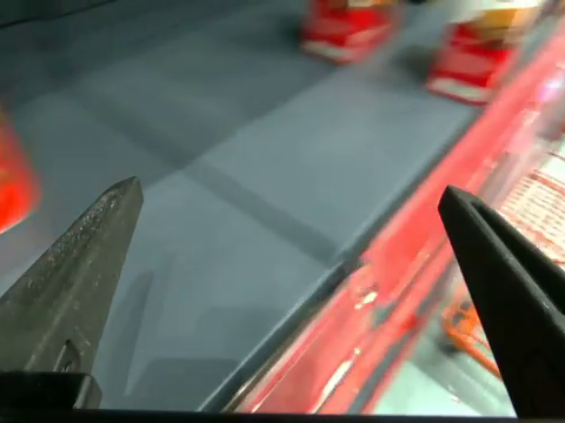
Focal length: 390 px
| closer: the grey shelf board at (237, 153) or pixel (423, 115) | The grey shelf board at (237, 153). |
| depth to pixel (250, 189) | 23.3 centimetres. |
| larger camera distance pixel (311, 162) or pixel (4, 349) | Pixel (311, 162). |
